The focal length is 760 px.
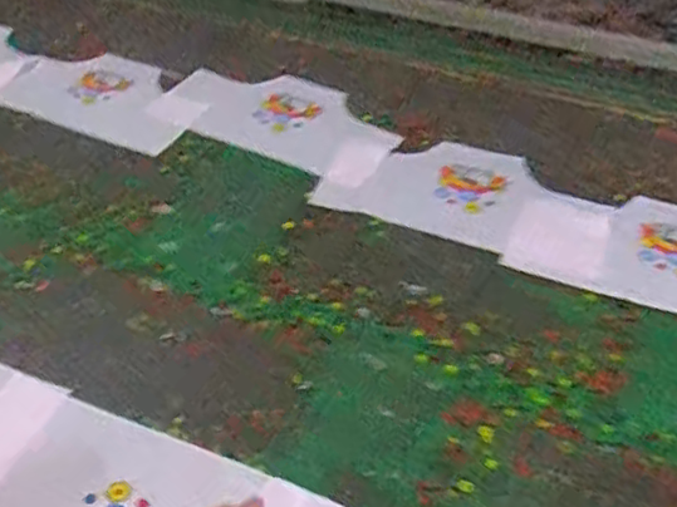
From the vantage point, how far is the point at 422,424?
0.655m

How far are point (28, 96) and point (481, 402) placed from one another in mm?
723

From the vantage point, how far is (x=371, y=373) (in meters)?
0.688

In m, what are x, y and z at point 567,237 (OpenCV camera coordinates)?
(0.242, -0.017, 0.806)

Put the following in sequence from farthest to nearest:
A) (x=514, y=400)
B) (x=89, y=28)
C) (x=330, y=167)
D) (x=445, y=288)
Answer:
(x=89, y=28), (x=330, y=167), (x=445, y=288), (x=514, y=400)

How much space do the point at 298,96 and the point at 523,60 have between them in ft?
1.142

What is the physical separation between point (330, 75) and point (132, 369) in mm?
519

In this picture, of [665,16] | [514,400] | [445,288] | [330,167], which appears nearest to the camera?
[514,400]

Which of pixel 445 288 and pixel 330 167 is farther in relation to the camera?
pixel 330 167

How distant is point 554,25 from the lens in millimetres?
1540

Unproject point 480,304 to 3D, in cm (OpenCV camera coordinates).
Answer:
(14.0, 5.0, 74.8)

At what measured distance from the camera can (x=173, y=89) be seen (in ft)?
3.317

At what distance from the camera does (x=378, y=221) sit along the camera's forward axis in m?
0.827

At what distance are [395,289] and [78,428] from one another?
1.050ft

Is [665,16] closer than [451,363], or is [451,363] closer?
[451,363]

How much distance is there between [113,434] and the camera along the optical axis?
64.0 cm

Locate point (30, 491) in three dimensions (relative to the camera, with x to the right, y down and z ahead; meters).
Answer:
(-0.251, 0.194, 0.611)

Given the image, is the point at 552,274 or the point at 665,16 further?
the point at 665,16

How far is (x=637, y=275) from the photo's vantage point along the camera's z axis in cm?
77.8

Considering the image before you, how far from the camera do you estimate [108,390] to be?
67.2 cm

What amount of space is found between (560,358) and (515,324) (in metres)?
0.052

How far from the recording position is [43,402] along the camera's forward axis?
666 mm

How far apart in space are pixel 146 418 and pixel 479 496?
0.289 metres
